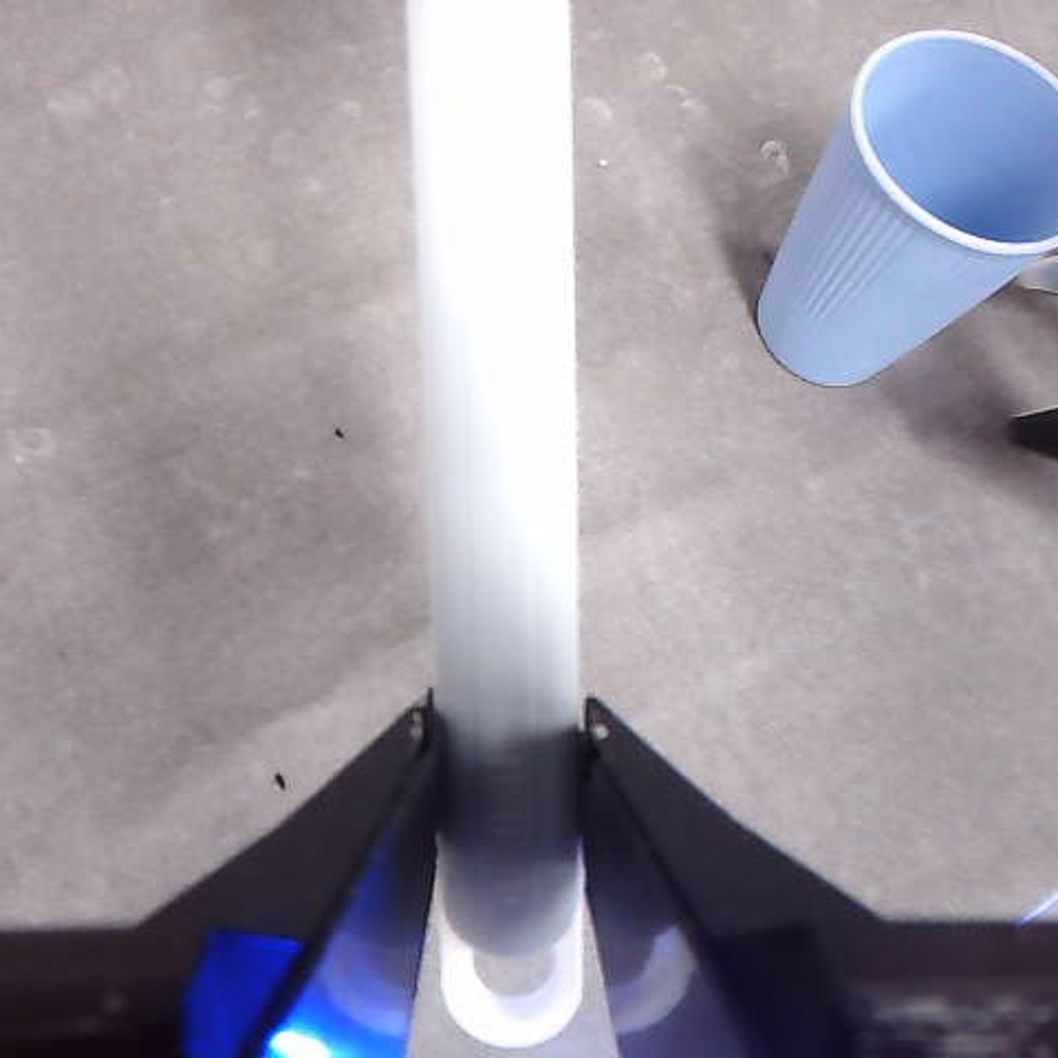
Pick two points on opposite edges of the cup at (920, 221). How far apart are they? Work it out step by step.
Actual span ~ 7.3 cm
Edge pixels: (847, 115), (976, 302)
Apparent span = sqrt((976 - 847)**2 + (302 - 115)**2) = 227 px
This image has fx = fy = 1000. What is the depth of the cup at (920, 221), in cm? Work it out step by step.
Distance = focal length * actual span / apparent span = 1000 * 7.3 / 227 = 32.2 cm
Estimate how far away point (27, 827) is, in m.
0.296
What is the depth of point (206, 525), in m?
0.337
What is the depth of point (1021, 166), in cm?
32.8
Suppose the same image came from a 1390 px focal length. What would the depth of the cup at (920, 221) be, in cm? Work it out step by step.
Distance = focal length * actual span / apparent span = 1390 * 7.3 / 227 = 44.7 cm
